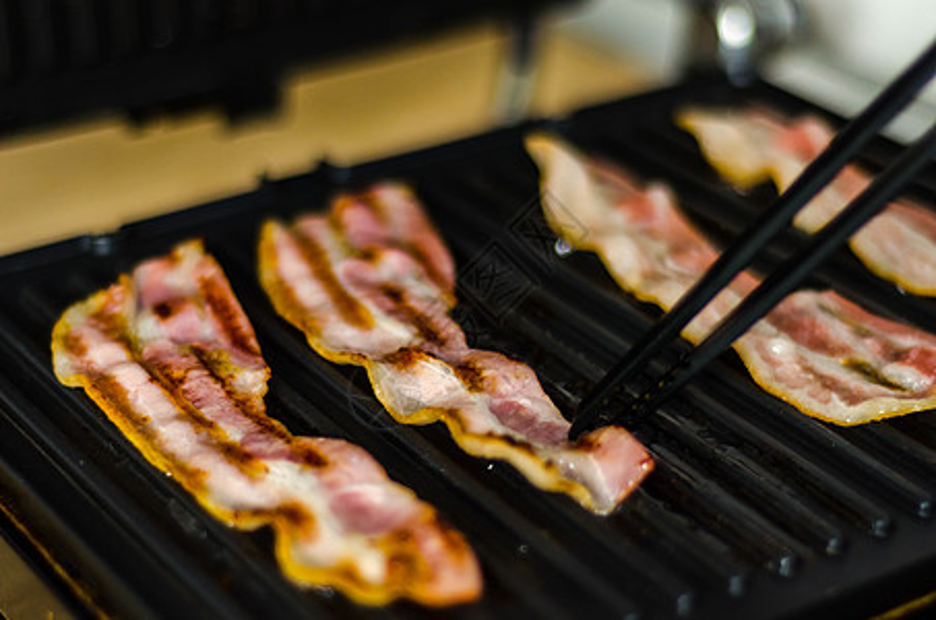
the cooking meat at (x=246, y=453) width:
1.7 in.
